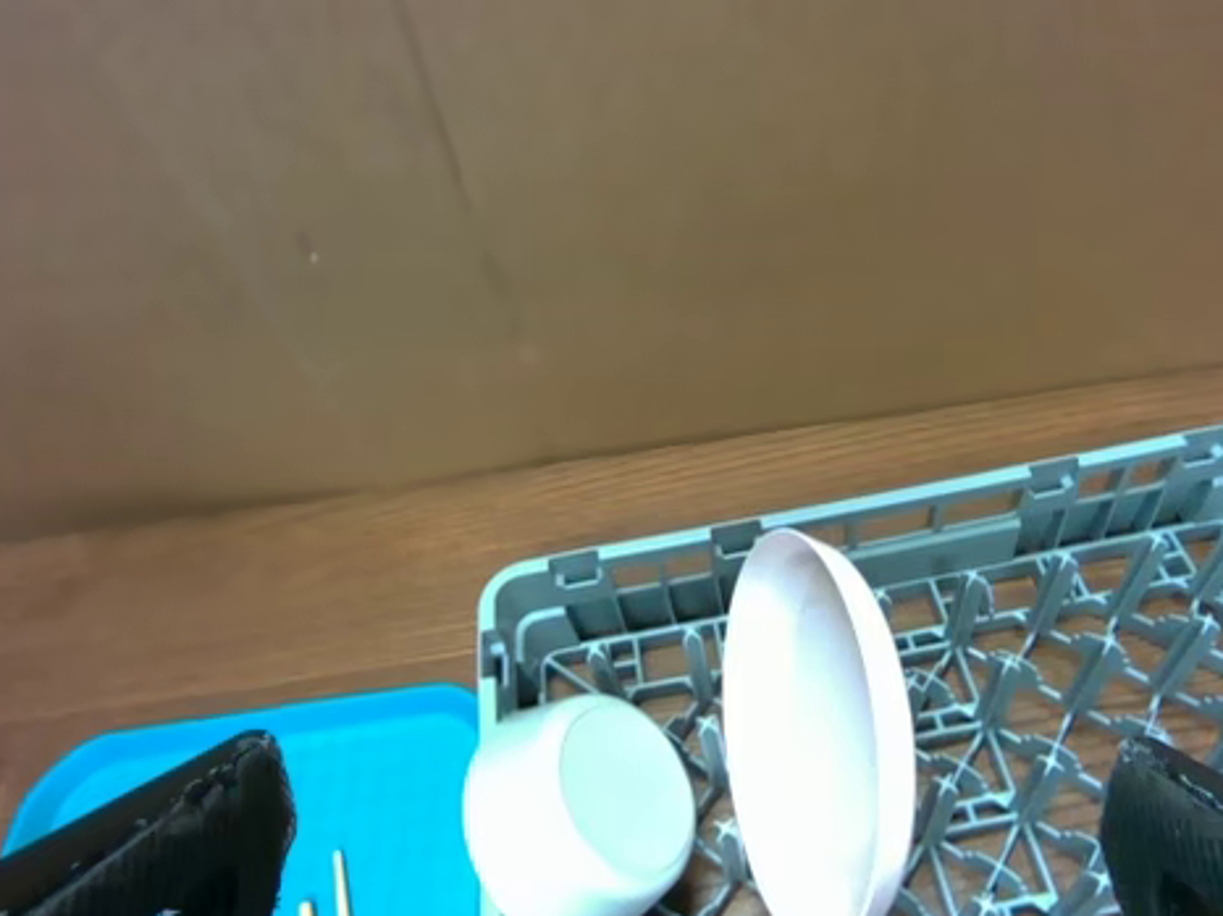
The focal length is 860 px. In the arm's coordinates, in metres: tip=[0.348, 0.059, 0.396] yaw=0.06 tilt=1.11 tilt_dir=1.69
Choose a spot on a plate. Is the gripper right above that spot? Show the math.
Plate: pixel (820, 736)
Where the gripper would land: below the picture
Error right in the picture ≈ 0.025 m
Error up in the picture ≈ 0.126 m
Picture right, in the arm's axes = (cos(yaw), sin(yaw)) = (cos(0.06), sin(0.06)) = (0.998, 0.060)
Picture up, in the arm's axes = (-sin(yaw), cos(yaw)) = (-0.060, 0.998)
Move = error right × picture right + error up × picture up = 0.025 × (0.998, 0.060) + 0.126 × (-0.060, 0.998) = (0.017, 0.127) m
Target = tip + move = (0.348, 0.059) + (0.017, 0.127) = (0.365, 0.186) m
Distance to move = √(0.017² + 0.127²) = 0.128 m
Lined up (within 0.02 m)? 0.128 ≥ 0.02, so no
